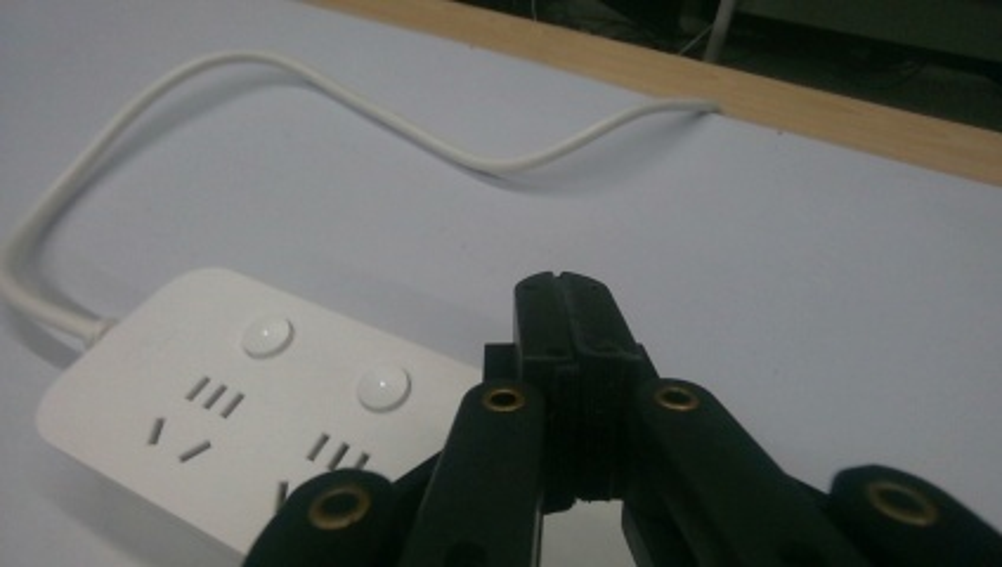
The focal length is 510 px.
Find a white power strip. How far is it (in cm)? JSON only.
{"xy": [242, 393], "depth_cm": 14.5}
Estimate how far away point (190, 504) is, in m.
0.126
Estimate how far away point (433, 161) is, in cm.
26.2
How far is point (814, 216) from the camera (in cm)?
24.0
